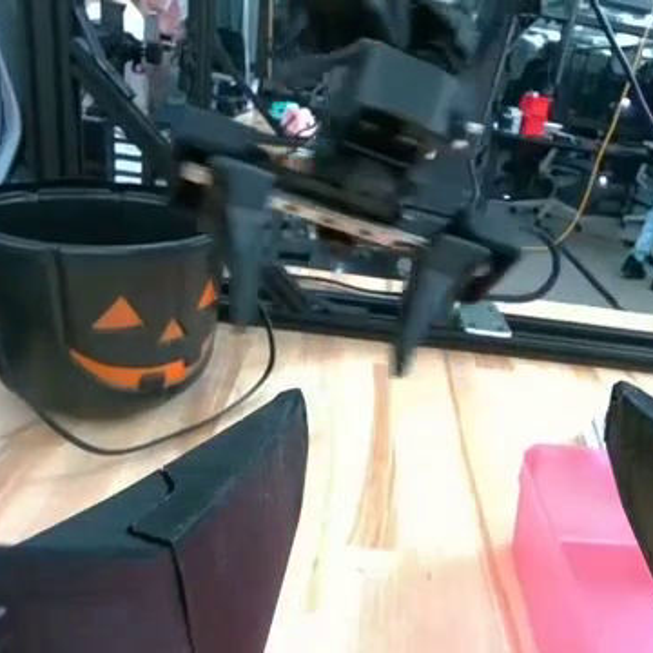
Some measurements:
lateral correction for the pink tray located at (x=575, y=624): Right.
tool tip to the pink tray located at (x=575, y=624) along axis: 9 centimeters.
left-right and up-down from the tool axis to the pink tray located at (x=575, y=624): Right 6 centimeters, then down 16 centimeters.
